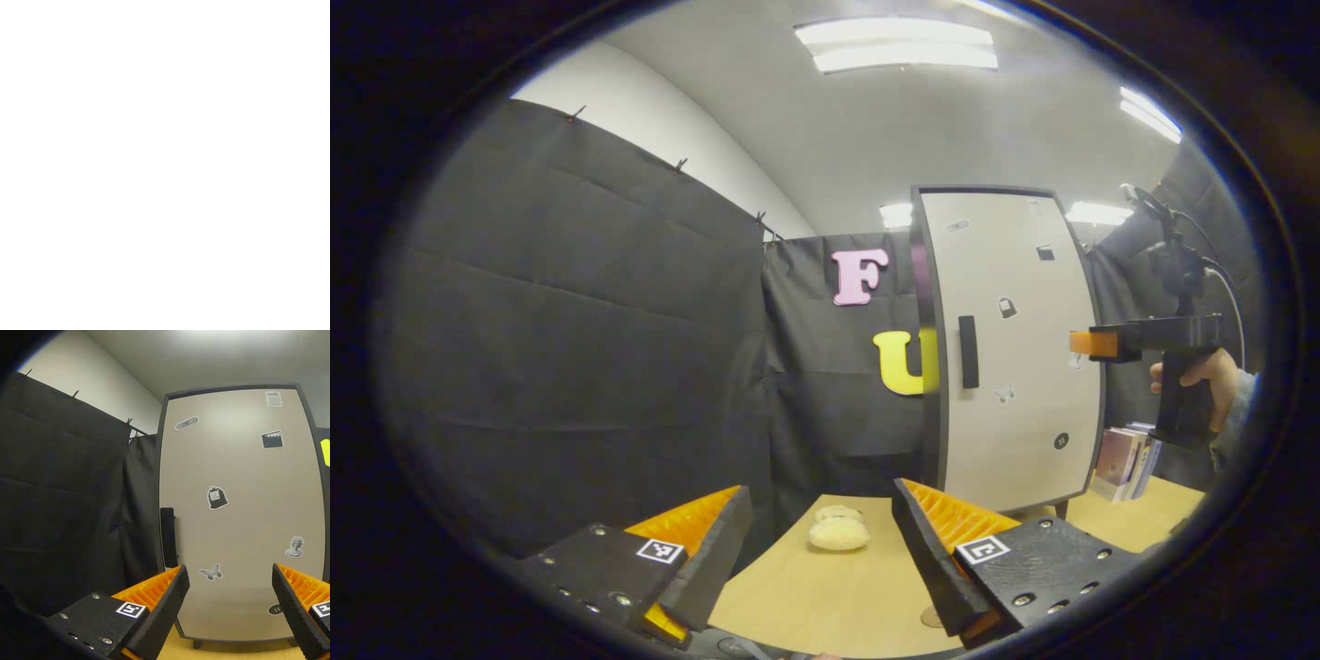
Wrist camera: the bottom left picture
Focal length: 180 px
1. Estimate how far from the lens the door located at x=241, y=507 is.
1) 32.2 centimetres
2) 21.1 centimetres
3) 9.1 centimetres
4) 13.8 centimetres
1) 32.2 centimetres
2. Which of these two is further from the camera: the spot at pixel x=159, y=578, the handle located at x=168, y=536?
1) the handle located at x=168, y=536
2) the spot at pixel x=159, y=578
1) the handle located at x=168, y=536
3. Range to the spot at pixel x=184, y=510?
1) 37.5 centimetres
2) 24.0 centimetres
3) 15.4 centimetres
1) 37.5 centimetres
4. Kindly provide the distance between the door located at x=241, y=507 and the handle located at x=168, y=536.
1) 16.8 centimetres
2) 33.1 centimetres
1) 16.8 centimetres
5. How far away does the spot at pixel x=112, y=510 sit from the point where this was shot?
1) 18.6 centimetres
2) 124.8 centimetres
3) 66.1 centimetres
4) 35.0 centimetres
2) 124.8 centimetres
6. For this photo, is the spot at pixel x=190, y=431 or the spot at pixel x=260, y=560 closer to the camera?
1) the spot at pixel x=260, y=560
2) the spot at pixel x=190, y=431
1) the spot at pixel x=260, y=560
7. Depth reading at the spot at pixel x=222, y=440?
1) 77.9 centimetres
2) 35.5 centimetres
2) 35.5 centimetres
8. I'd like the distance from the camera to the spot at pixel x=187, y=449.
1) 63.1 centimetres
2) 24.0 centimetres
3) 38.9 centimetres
3) 38.9 centimetres
